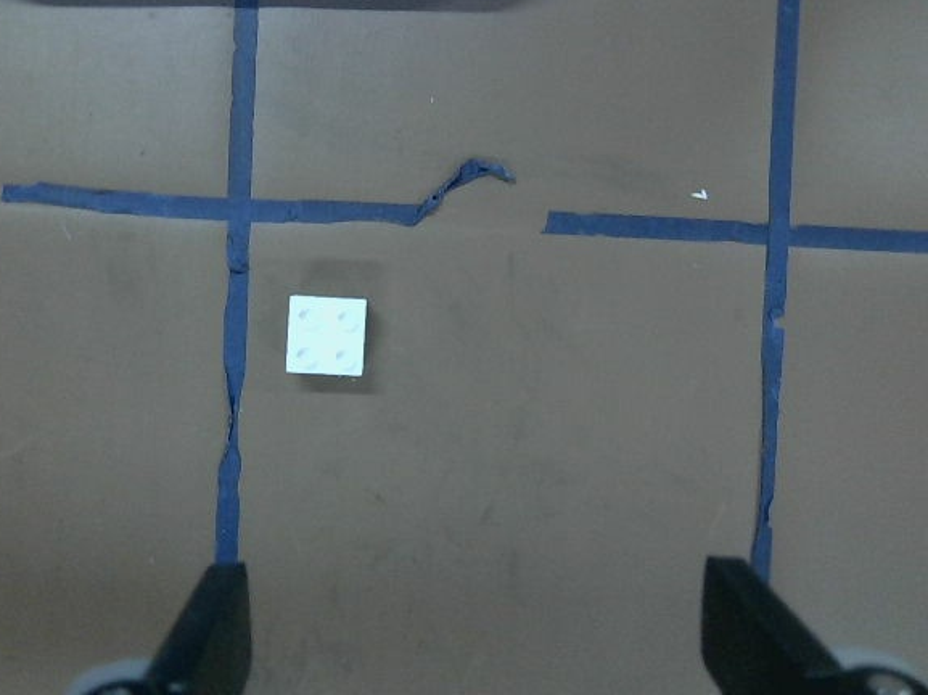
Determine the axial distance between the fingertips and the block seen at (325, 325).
Around 15.5 centimeters
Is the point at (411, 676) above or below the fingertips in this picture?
Below
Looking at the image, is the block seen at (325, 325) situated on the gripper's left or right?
Left
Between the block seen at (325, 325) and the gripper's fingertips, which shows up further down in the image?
The gripper's fingertips
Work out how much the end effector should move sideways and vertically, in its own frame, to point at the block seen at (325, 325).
5.0 centimeters to the left / 3.4 centimeters up
